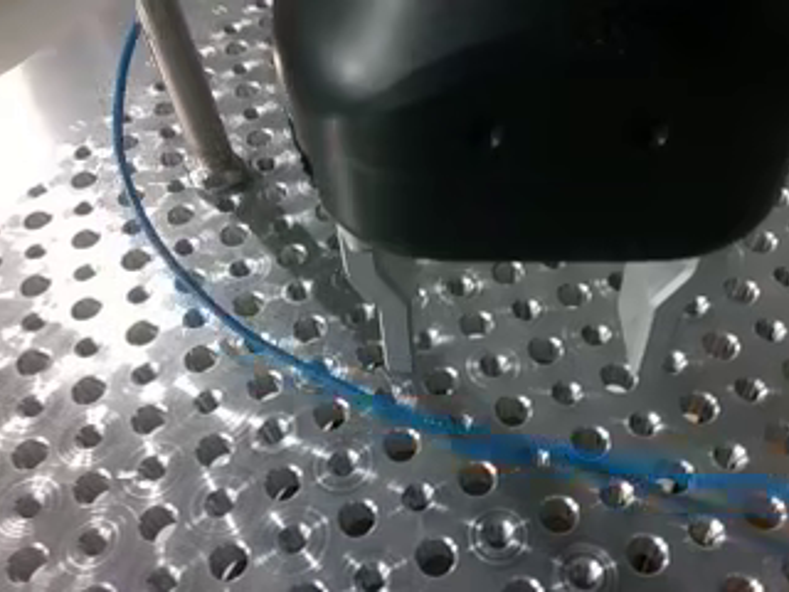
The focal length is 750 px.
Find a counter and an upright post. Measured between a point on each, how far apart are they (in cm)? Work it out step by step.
Counter: pixel (87, 519), depth ~ 17.1 cm
Upright post: pixel (183, 85), depth ~ 20.9 cm
Offset across the image ~ 11.1 cm
Depth offset = 20.9 - 17.1 = 3.8 cm
Total distance = sqrt(offset across the image**2 + depth offset**2) = sqrt(11.1**2 + 3.8**2) = 11.7 cm
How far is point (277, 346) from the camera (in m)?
0.199
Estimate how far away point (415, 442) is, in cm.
18.1
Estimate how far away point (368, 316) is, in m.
0.204
